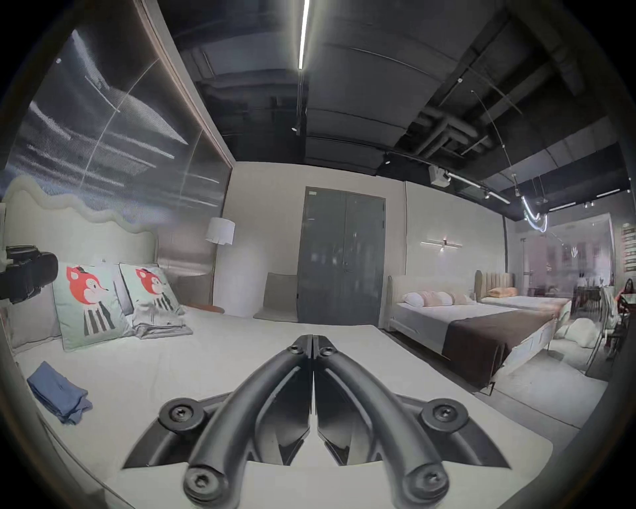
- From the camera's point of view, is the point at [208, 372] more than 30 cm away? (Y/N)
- Y
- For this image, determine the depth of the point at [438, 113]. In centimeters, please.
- approx. 209.3 cm
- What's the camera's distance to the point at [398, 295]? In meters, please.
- approx. 2.830 m
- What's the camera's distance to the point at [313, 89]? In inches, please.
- approx. 59.2 in
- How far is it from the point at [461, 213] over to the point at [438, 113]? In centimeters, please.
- approx. 226.6 cm
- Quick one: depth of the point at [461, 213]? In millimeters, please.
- approx. 3381 mm
